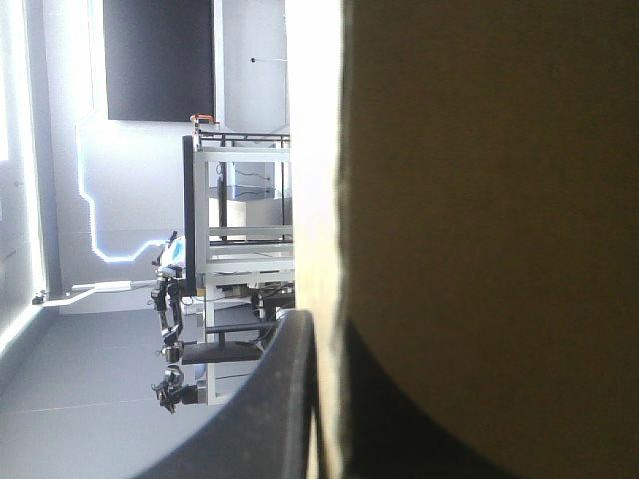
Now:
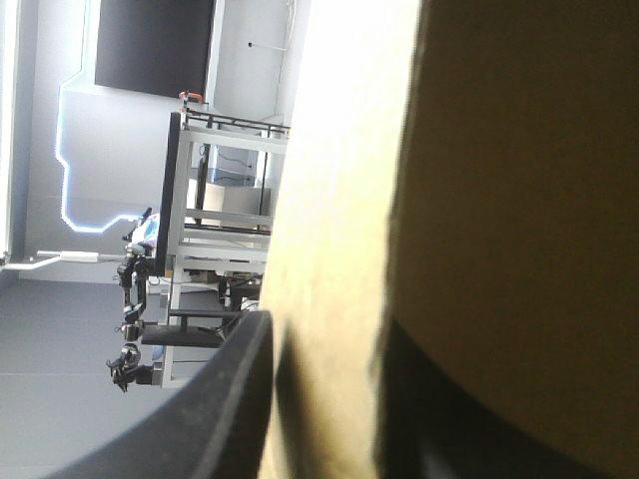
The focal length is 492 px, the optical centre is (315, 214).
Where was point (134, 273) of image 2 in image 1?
[167, 297]
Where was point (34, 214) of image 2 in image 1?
[66, 251]
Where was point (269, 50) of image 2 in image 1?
[271, 62]
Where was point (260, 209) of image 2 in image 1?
[282, 218]
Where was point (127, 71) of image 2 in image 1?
[137, 103]
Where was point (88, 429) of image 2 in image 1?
[141, 454]
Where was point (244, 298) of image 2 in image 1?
[277, 308]
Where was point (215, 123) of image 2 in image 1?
[228, 140]
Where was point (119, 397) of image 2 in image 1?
[167, 419]
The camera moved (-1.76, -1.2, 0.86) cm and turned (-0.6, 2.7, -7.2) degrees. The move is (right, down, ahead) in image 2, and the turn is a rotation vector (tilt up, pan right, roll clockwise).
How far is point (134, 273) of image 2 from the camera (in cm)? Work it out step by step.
Match in image 1: (167, 297)
Lens distortion: small
Corrected for the turn = (167, 297) rotated by (0.6, -2.7, 7.2) degrees = (133, 272)
Shift in x = 133 - 134 = -1 px, too small to triangulate
Depth by eye: about 340.4 cm
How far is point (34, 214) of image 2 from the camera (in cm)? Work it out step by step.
Match in image 1: (66, 251)
Lens distortion: small
Corrected for the turn = (66, 251) rotated by (0.6, -2.7, 7.2) degrees = (34, 213)
Shift in y = 213 - 214 = -1 px, too small to triangulate
Depth by eye: about 497.2 cm
